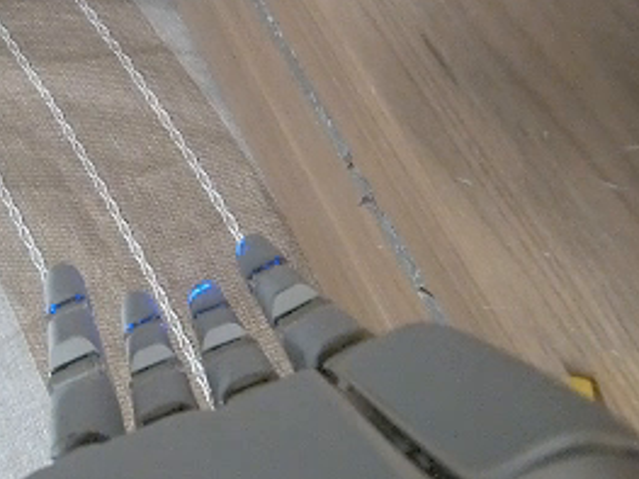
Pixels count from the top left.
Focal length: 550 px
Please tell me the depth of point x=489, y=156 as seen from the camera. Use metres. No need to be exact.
The depth is 0.22 m.
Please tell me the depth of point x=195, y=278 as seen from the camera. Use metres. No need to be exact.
The depth is 0.58 m.
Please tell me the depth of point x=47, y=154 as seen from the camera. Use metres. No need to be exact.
The depth is 0.60 m.
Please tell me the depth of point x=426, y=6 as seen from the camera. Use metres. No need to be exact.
The depth is 0.22 m.
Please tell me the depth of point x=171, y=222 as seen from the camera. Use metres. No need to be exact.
The depth is 0.59 m.
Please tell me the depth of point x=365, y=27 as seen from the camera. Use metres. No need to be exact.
The depth is 0.27 m.
